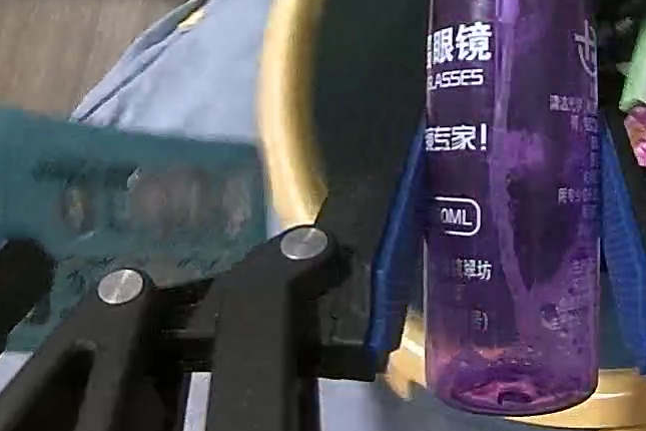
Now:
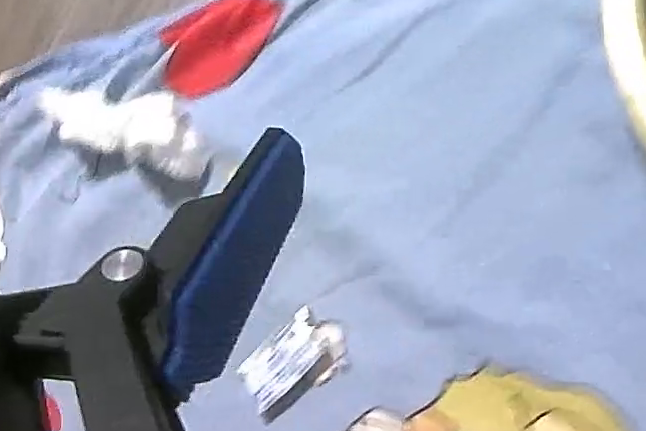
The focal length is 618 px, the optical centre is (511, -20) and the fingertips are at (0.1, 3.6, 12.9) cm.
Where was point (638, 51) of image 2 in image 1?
[285, 166]
